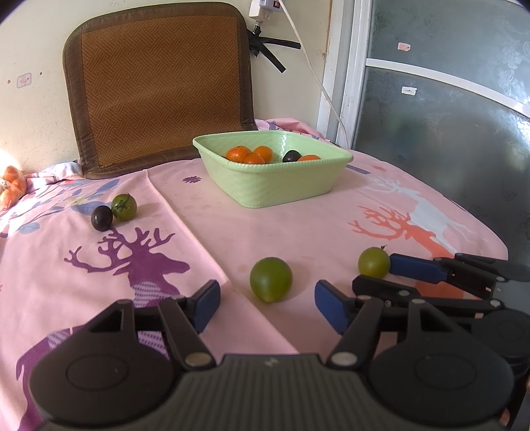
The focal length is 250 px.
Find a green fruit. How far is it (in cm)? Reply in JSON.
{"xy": [271, 276], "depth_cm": 15.2}
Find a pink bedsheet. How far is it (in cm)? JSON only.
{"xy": [63, 270], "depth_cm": 15.2}
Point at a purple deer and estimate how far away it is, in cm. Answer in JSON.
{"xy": [146, 268], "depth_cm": 17.2}
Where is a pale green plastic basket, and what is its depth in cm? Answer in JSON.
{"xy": [256, 186], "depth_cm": 23.7}
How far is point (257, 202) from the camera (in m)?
0.257
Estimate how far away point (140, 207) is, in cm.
24.6
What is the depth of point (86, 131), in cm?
33.7
